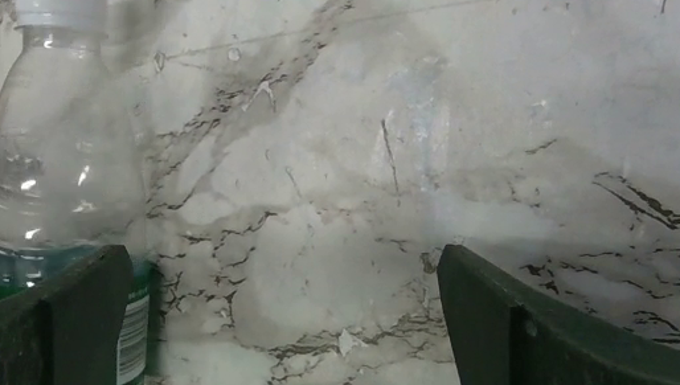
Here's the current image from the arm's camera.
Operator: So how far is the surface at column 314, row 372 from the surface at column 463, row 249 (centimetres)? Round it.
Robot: 8 centimetres
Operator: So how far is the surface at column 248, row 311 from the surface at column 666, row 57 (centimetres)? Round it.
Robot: 15 centimetres
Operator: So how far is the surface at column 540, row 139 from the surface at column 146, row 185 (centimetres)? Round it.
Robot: 16 centimetres
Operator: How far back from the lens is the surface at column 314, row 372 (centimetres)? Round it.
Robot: 20 centimetres
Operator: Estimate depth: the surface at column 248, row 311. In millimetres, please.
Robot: 214 millimetres
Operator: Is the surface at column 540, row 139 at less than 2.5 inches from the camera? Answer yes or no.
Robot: no
